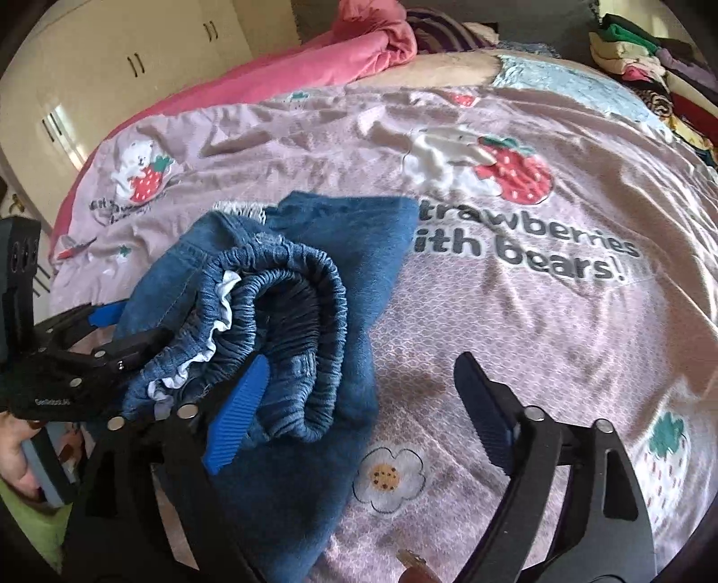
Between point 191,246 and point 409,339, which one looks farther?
point 191,246

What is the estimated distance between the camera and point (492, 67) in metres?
0.57

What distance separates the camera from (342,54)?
57.9cm

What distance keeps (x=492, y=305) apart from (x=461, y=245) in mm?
46

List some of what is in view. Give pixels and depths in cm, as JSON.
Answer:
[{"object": "elastic waistband", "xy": [296, 314], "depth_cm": 12.0}, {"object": "pink quilt", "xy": [516, 323], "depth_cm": 12.9}]

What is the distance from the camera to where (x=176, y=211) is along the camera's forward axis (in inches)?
11.71

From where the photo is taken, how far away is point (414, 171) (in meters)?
0.23

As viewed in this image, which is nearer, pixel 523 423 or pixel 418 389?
pixel 523 423

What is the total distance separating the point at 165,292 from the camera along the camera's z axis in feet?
0.49

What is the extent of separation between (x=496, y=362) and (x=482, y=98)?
445 millimetres

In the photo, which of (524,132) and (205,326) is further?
(524,132)

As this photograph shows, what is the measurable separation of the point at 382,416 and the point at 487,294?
86mm

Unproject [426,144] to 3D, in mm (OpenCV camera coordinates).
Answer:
(68, -143, 247)

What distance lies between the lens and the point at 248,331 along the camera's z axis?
0.368 feet

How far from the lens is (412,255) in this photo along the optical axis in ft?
0.56

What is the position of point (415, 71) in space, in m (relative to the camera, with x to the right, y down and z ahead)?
(0.159, -0.600, 0.591)

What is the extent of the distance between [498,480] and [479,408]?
0.04 meters

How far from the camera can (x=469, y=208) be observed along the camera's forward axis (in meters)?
0.18
